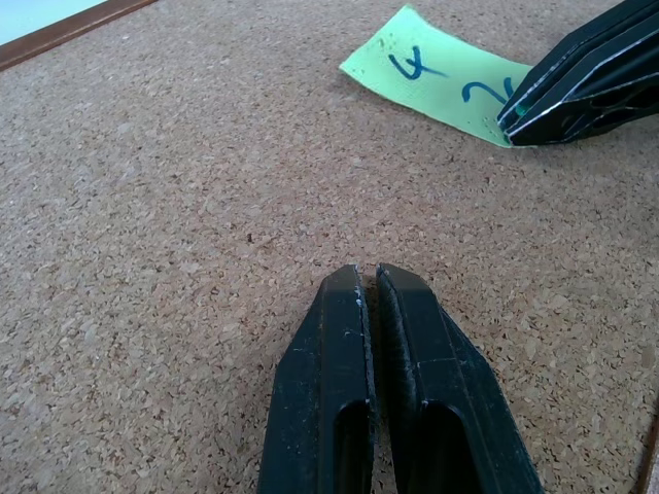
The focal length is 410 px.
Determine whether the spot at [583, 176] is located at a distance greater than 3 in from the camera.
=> yes
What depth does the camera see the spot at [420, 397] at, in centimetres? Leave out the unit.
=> 6.2
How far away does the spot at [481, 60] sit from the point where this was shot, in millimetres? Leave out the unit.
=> 168
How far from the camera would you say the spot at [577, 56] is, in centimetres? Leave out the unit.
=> 12.8
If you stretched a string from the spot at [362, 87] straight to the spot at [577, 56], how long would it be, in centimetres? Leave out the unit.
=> 7.4
